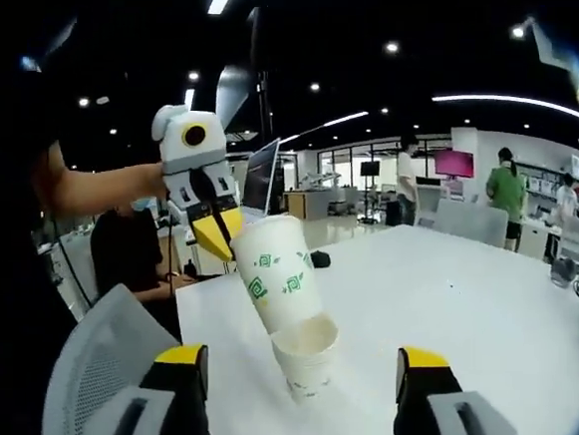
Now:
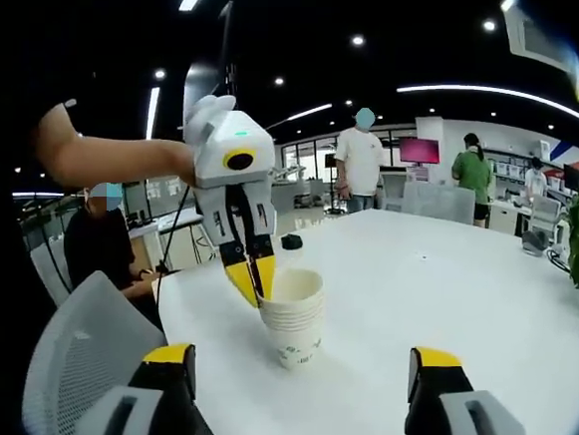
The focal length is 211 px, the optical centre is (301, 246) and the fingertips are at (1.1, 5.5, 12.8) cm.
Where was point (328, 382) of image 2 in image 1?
[332, 413]
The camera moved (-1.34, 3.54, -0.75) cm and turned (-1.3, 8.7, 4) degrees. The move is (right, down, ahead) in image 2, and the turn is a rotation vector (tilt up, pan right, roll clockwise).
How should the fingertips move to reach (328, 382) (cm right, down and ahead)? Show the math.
Match in image 1: (332, 413)
Lens distortion: too large to triangulate
Depth ≈ 21.3 cm
Right of the camera ≈ 3.3 cm
Down from the camera ≈ 16.2 cm
From the fingertips = (right, down, depth) - fingertips = (3.3, 16.2, 21.3) - (1.1, 5.5, 12.8) = (2.2, 10.7, 8.5) cm
Would the fingertips close on that exact spot? no
